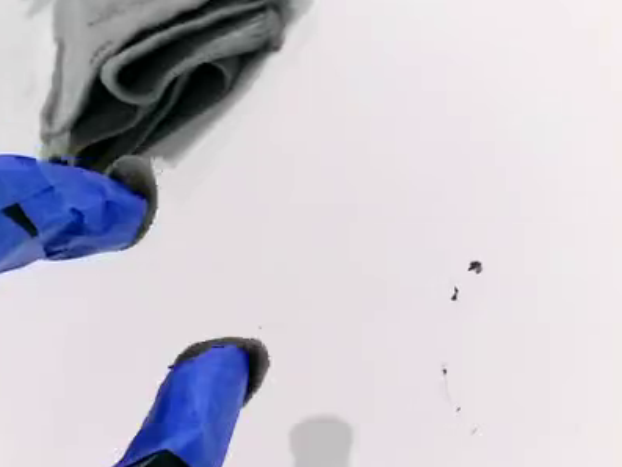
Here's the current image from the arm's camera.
Say the depth of the white table at (x=600, y=132). Roughly is fine. Say it as you would aloud.
six inches

Estimate the distance that separates the spot at pixel (x=57, y=419) and the spot at pixel (x=401, y=422). Roughly is fine. Say it as you would aloud.
five inches

If you measured straight from the spot at pixel (x=610, y=456) to the white table at (x=600, y=132) with a ruler, what would you get? Roughly is fine. Say it as you would aloud.
three inches

Has the spot at pixel (x=610, y=456) got more than 9.3 inches of space between it and the camera? Return a boolean.
false

what depth is the spot at pixel (x=467, y=279) at
Roughly is fine. Say it as you would aloud.
six inches

